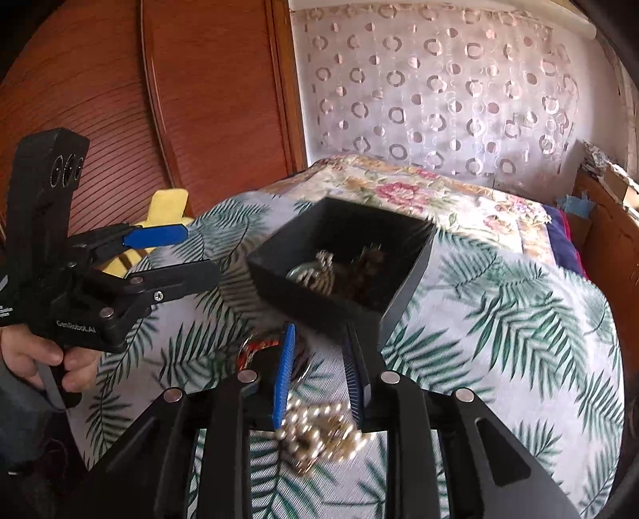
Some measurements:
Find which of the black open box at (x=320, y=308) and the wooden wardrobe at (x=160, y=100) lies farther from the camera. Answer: wooden wardrobe
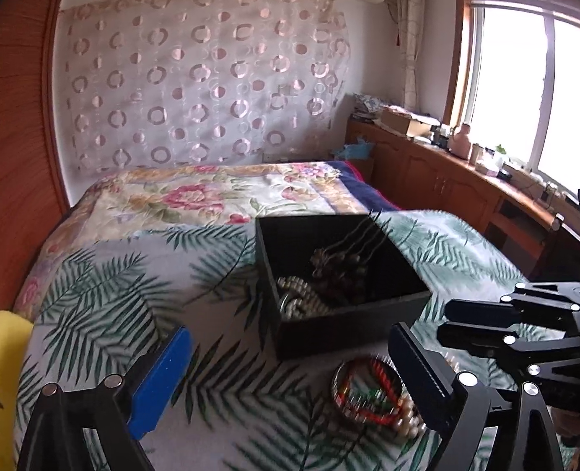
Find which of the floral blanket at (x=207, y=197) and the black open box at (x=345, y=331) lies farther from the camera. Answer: floral blanket
